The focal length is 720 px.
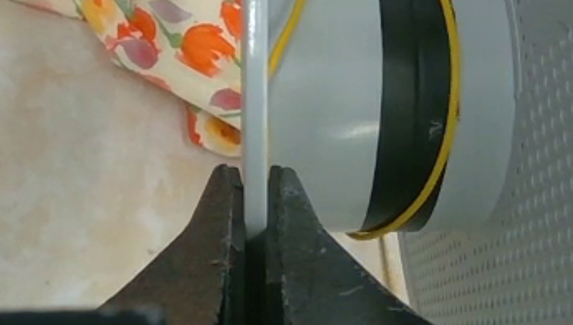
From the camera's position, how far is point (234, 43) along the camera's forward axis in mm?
429

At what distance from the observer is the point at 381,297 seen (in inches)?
3.44

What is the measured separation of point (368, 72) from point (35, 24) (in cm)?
33.1

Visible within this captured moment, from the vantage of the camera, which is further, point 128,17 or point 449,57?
point 128,17

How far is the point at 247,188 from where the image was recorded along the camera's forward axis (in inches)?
4.44

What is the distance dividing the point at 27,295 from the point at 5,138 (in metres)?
0.091

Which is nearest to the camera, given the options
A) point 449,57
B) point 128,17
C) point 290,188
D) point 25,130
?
point 290,188

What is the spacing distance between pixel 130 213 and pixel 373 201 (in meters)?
0.284

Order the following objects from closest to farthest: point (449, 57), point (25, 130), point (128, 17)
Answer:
point (449, 57) < point (25, 130) < point (128, 17)

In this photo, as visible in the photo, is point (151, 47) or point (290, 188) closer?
point (290, 188)

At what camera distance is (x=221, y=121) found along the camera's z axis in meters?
0.462

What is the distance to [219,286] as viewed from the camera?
0.088 meters

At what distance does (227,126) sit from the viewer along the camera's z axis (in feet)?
1.517

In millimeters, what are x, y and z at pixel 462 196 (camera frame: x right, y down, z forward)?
(42, 8, 177)

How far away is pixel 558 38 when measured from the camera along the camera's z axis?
144 mm

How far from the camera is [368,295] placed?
8.6cm

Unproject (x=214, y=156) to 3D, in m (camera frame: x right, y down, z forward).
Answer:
(-0.049, -0.005, 0.479)

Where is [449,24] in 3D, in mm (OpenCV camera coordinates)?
(39, -33, 170)

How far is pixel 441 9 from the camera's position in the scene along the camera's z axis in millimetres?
172

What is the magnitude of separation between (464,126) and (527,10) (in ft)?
0.098

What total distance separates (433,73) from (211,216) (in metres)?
0.076

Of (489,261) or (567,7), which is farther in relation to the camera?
(489,261)

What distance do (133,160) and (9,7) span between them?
123 millimetres
